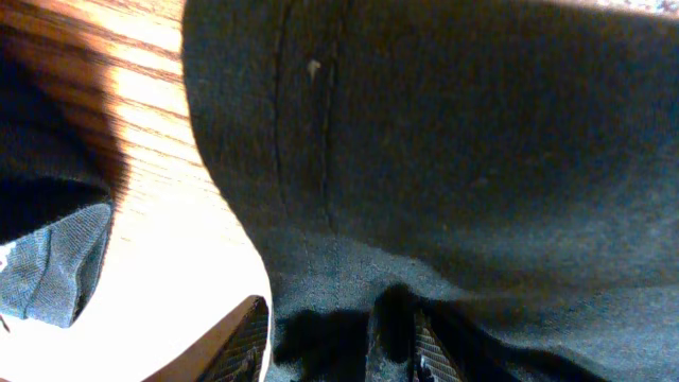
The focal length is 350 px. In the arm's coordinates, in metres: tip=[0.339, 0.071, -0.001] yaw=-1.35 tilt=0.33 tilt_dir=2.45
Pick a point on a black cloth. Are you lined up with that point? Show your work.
Black cloth: at (55, 192)
Where the gripper would land: (342, 299)
Gap right in the picture ≈ -0.060 m
Gap up in the picture ≈ 0.039 m
Picture right, in the arm's axes = (cos(yaw), sin(yaw)) = (cos(-1.35), sin(-1.35)) = (0.219, -0.976)
Picture up, in the arm's axes = (-sin(yaw), cos(yaw)) = (0.976, 0.219)
Move = gap right · picture right + gap up · picture up = -0.060 · (0.219, -0.976) + 0.039 · (0.976, 0.219) = (0.025, 0.067) m
New position = tip + move = (0.339, 0.071) + (0.025, 0.067) = (0.364, 0.138) m
Distance to move = √(0.025² + 0.067²) = 0.072 m
Lined up (within 0.02 m)? 0.072 ≥ 0.02, so no
